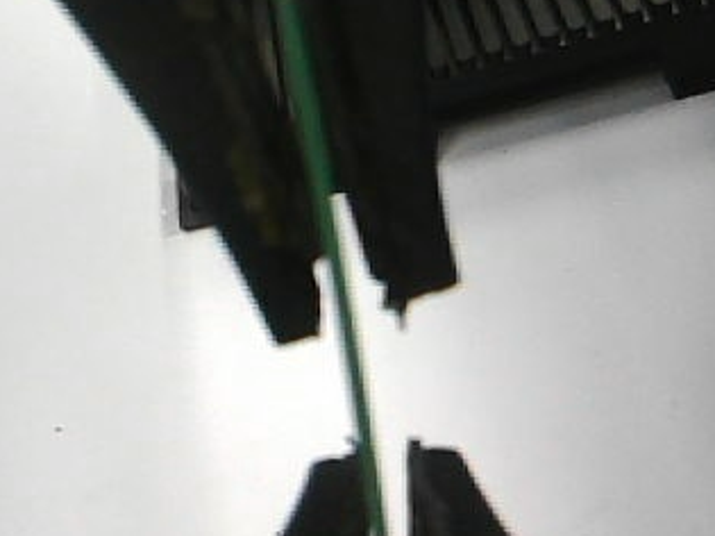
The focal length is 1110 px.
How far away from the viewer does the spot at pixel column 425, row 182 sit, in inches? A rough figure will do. 4 in
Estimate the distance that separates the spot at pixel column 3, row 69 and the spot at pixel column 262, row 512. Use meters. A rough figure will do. 0.23 m
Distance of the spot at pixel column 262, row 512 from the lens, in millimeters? 326 mm
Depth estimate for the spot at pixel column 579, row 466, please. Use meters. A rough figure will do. 0.31 m
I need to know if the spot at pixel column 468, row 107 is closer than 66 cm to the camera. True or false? true
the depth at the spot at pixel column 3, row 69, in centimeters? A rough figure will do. 46 cm
